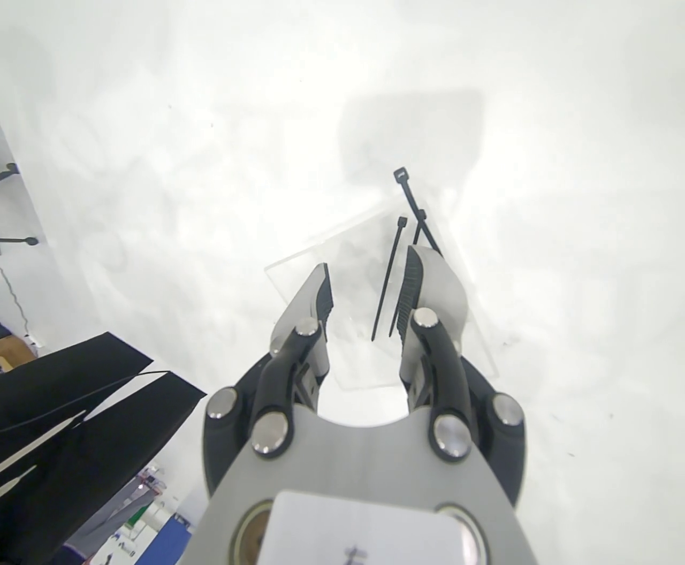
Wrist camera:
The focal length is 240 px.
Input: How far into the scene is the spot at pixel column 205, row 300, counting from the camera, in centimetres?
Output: ~23.1 cm
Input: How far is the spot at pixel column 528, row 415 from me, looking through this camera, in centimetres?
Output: ~16.3 cm
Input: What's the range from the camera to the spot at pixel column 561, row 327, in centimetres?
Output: ~13.1 cm
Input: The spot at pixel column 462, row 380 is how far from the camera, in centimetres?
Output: ~6.9 cm
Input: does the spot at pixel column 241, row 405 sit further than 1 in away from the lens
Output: Yes
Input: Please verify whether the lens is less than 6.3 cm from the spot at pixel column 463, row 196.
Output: No
